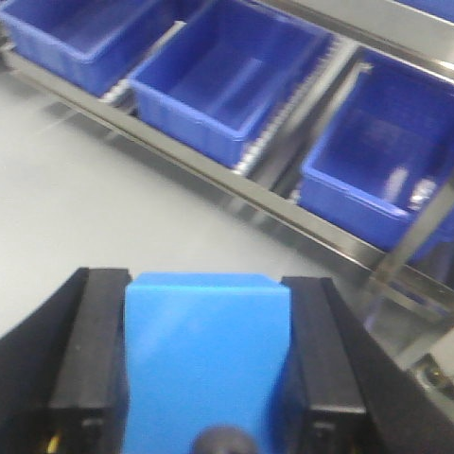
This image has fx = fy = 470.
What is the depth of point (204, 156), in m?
1.245
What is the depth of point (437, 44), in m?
0.631
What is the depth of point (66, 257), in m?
1.355
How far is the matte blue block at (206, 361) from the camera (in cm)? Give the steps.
True size ≈ 3.2 cm
Opposite edges: (206, 427), (208, 274)
Apparent size = √((208 - 206)² + (427 - 274)²) = 153 px
Depth = focal length · true size / apparent size = 470 · 3.2 / 153 = 9.8 cm
